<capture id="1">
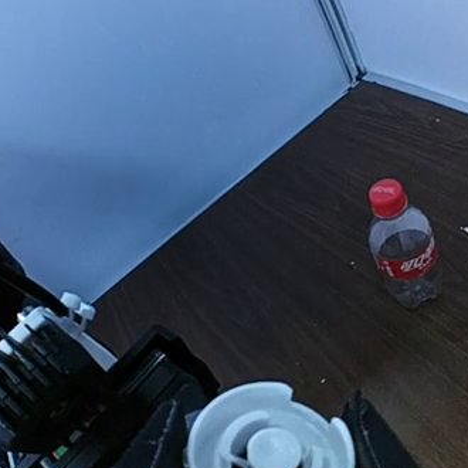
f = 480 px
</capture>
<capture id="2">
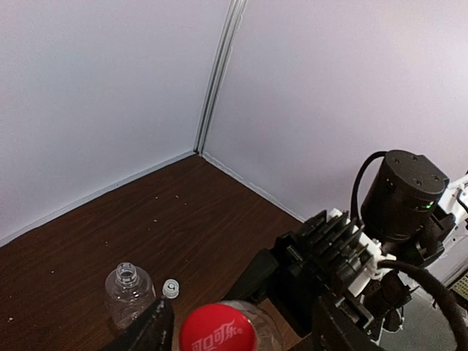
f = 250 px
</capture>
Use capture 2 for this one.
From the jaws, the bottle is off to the left as seen in the photo.
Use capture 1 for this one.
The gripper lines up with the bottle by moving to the right.
